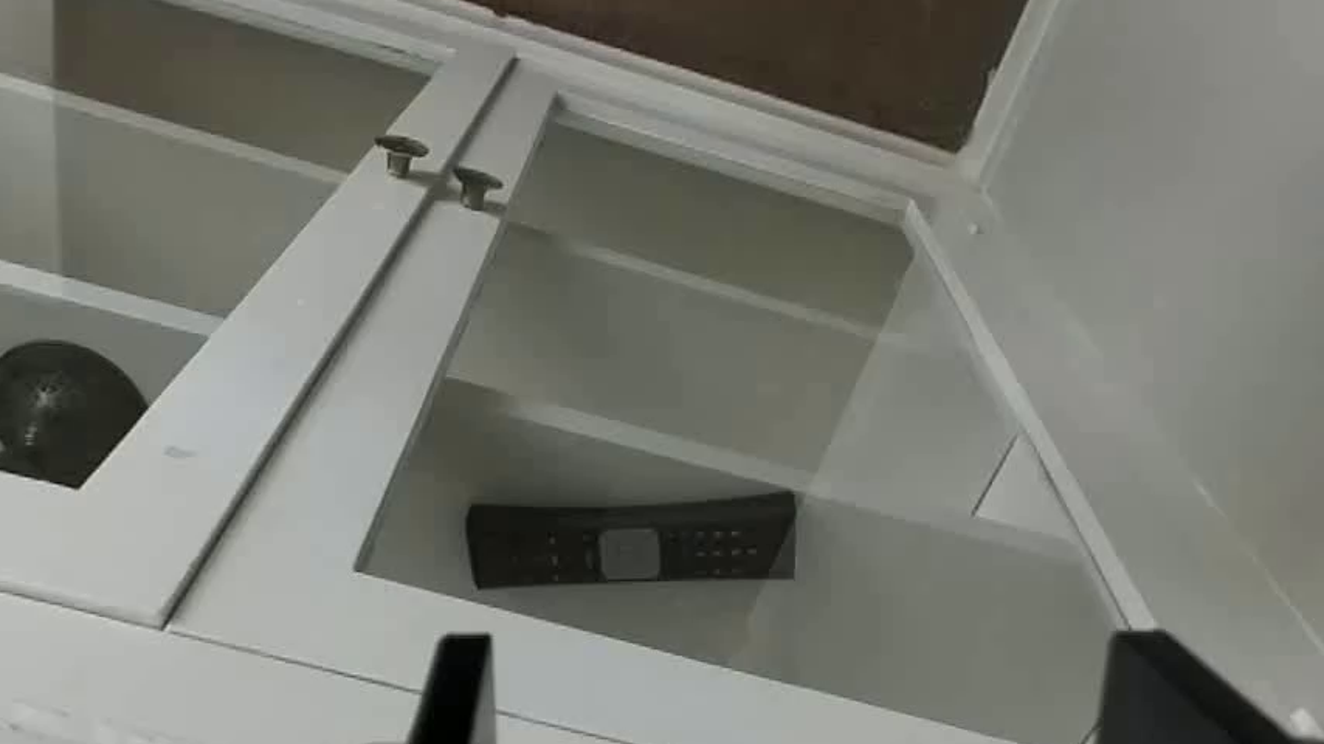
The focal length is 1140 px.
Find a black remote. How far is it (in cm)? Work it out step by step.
Position in the image: (724, 537)
Opposite edges: (469, 547), (791, 535)
Size in the image = sqrt((791 - 469)^2 + (547 - 535)^2) = 322 px
True size: about 16.1 cm
Depth = focal length * true size / size in the image = 1140 * 16.1 / 322 = 57.0 cm
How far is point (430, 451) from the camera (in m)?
0.54
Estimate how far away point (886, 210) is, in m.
0.95
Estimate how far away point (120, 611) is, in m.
0.34
